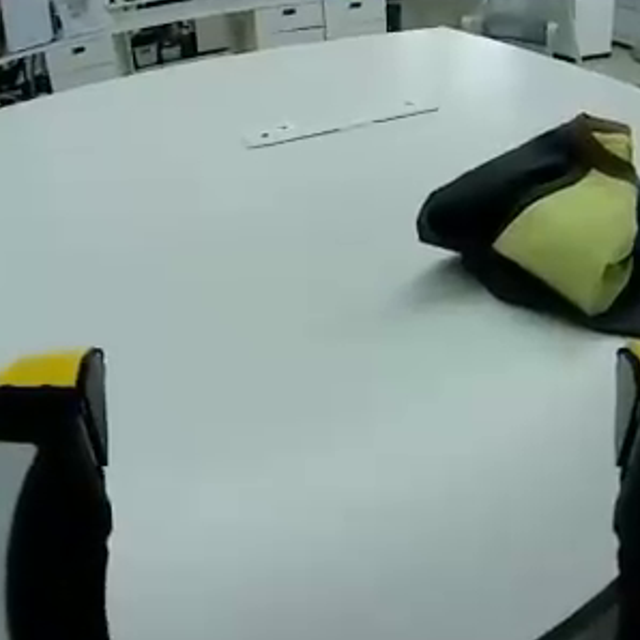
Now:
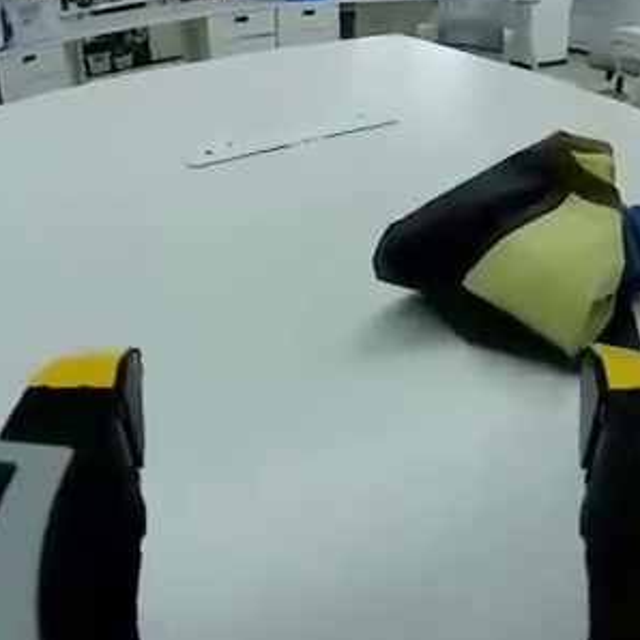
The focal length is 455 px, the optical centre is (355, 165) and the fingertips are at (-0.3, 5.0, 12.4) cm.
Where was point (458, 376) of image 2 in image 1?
[486, 333]
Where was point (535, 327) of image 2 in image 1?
[557, 287]
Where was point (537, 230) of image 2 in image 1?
[560, 201]
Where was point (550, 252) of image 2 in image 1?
[571, 220]
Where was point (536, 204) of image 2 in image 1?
[560, 177]
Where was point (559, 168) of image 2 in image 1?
[581, 146]
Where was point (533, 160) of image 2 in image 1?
[559, 138]
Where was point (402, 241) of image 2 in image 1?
[442, 207]
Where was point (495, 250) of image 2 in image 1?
[522, 217]
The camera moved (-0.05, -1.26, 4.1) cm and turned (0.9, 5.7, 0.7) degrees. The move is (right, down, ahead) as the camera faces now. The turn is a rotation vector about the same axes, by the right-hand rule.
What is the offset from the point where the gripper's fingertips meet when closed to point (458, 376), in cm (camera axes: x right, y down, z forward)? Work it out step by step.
Match in image 1: (486, 333)
Lens distortion: too large to triangulate
Estimated depth ≈ 24.5 cm
Right of the camera ≈ 6.2 cm
Down from the camera ≈ 12.6 cm
Offset = (right, down, depth) − fingertips = (6.2, 12.6, 24.5) − (-0.3, 5.0, 12.4) = (6.5, 7.6, 12.1) cm
Would the fingertips close on that exact spot? no
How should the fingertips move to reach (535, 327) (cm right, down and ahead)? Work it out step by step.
Match in image 1: (557, 287)
Lens distortion: too large to triangulate
Estimated depth ≈ 25.3 cm
Right of the camera ≈ 11.2 cm
Down from the camera ≈ 10.0 cm
Offset = (right, down, depth) − fingertips = (11.2, 10.0, 25.3) − (-0.3, 5.0, 12.4) = (11.5, 5.0, 12.9) cm
Would the fingertips close on that exact spot? no
